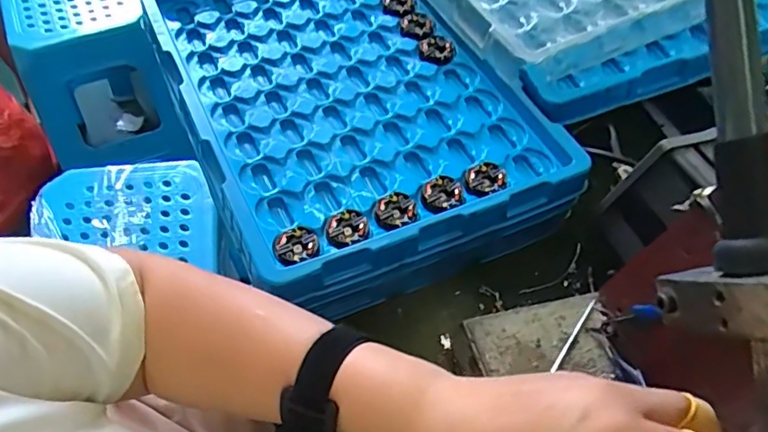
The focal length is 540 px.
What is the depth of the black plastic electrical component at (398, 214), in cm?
41.0
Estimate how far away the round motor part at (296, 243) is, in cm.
39.5
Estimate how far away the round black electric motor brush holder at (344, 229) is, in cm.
40.3
